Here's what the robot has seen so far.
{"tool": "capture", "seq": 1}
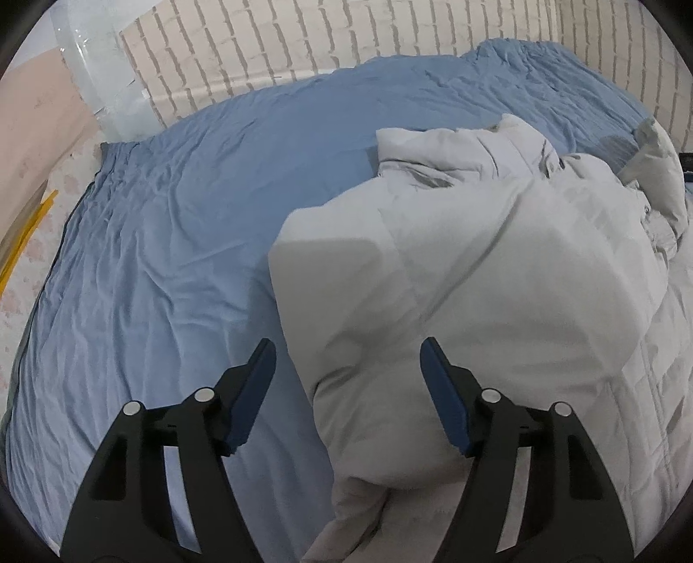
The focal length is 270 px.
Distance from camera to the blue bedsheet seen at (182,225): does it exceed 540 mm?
No

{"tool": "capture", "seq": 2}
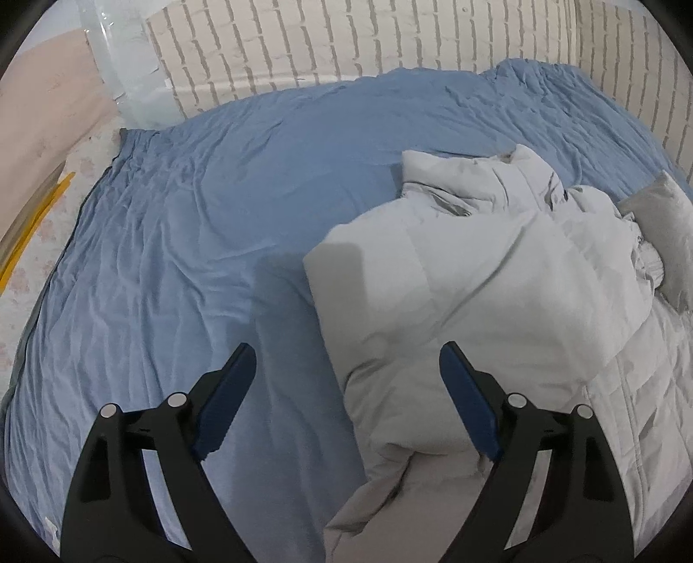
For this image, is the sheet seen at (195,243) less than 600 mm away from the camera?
Yes

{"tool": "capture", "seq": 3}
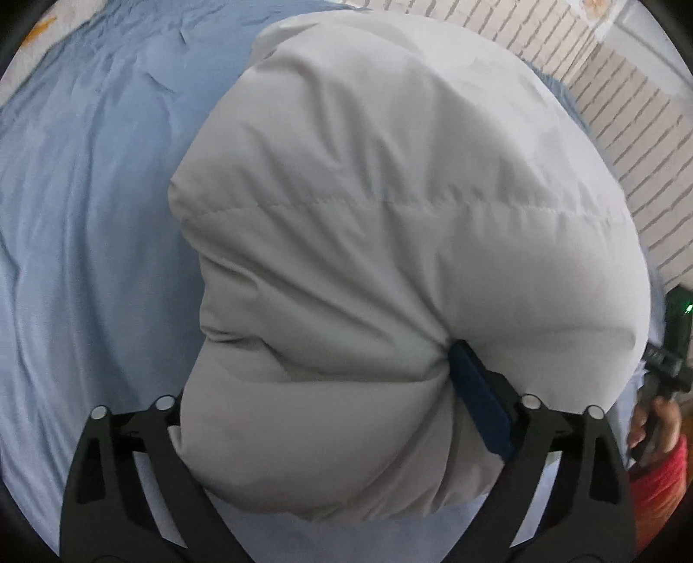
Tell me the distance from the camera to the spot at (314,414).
Estimated at 73 mm.

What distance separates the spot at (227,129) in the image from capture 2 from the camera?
About 623 mm from the camera.

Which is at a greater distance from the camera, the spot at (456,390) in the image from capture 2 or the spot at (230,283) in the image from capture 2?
The more distant is the spot at (230,283) in the image from capture 2.

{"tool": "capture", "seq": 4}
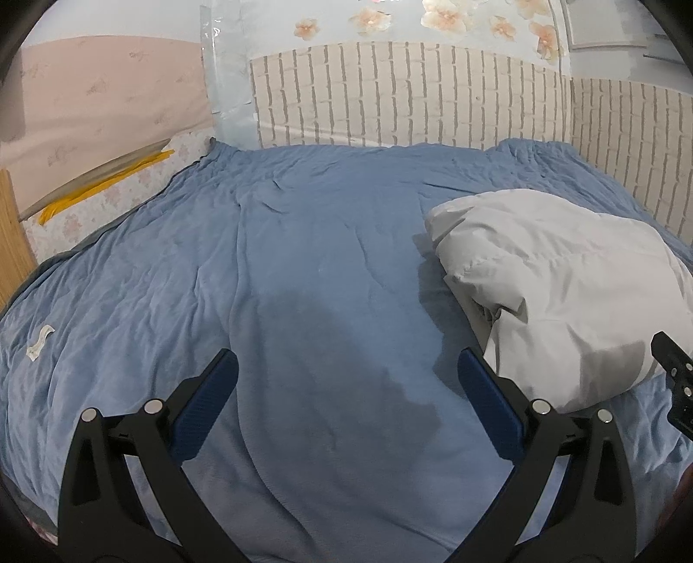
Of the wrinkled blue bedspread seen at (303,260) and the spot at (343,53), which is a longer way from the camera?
The spot at (343,53) is more distant.

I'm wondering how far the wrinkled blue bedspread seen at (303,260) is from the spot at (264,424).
Somewhere around 266 mm.

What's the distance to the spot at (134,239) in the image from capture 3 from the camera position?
Depth: 109 mm.

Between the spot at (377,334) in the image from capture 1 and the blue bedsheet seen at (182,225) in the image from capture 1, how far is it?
I'd say 335 mm.

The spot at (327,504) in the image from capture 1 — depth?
127 mm from the camera.

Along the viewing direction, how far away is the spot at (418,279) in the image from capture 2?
The camera is 220 mm from the spot at (418,279) in the image from capture 2.

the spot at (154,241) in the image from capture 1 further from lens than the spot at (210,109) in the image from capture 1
No

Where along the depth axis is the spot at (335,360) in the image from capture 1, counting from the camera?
About 147 mm from the camera.

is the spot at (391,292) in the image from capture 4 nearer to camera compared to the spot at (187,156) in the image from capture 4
Yes

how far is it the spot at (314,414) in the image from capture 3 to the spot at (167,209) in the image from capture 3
Roughly 133 mm in a straight line.

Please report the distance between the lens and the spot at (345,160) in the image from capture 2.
Roughly 411 mm from the viewpoint.

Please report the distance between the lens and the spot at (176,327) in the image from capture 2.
I'd say 260 mm.

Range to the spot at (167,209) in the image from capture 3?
Maybe 123 mm.

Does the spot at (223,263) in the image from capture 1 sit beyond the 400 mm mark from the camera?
No

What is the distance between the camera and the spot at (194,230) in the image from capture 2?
That's 359 mm.

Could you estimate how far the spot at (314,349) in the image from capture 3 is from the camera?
It's 82 mm away.

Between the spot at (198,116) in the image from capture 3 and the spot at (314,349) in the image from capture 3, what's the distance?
199 mm or so.

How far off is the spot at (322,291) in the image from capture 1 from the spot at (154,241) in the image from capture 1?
Looks like 325 mm.

